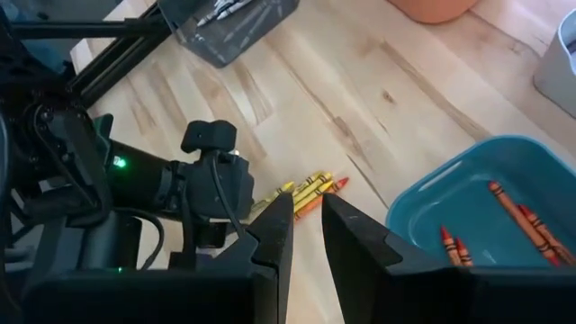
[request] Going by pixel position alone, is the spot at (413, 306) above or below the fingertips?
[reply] Below
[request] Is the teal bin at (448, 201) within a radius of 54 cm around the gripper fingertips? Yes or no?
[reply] Yes
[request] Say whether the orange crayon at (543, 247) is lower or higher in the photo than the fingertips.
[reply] Lower
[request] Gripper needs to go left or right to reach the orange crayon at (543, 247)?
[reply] Right
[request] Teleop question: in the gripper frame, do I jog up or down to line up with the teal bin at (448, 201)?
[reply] Down
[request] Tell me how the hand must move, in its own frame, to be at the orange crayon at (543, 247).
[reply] 23.1 cm right; 11.6 cm down; 13.0 cm forward
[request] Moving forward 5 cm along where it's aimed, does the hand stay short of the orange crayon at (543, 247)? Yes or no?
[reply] Yes
